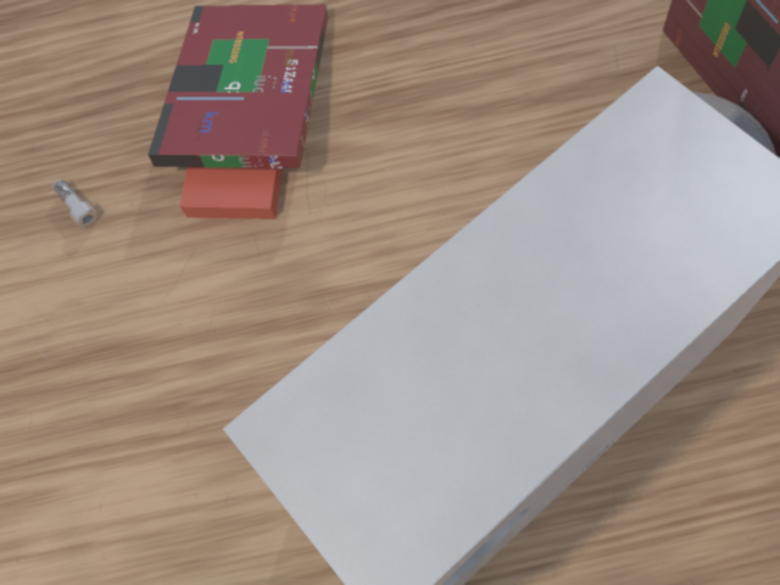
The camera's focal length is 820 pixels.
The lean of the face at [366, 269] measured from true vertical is 90 deg.
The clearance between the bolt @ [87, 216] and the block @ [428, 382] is 7.5 inches.
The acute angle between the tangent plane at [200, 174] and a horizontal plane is 0 deg.
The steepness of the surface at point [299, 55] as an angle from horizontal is 10 deg.
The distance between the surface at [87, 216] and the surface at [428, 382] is 10.4 inches.
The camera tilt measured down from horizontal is 67 deg.
